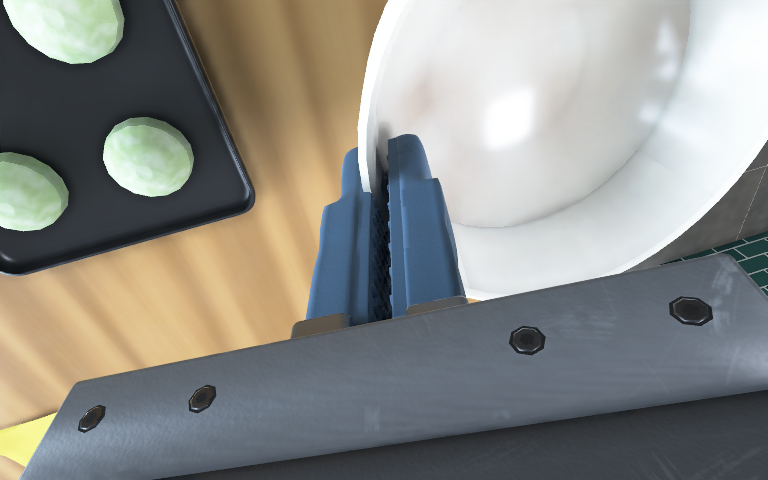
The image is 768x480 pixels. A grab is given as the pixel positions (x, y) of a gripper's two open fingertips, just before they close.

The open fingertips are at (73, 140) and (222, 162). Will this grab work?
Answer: Yes

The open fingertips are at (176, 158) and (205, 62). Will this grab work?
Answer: No

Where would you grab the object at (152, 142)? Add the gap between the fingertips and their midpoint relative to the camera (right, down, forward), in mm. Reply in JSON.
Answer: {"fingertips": [[87, 128], [207, 171]], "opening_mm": 70, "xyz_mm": [-146, -55, 281]}

